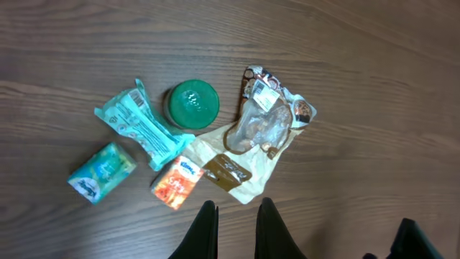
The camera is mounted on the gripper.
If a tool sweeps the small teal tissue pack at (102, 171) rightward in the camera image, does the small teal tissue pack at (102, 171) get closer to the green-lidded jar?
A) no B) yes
B
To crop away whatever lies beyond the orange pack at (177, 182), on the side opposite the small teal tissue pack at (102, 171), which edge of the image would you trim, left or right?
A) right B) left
A
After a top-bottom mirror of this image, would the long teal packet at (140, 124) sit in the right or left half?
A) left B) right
A
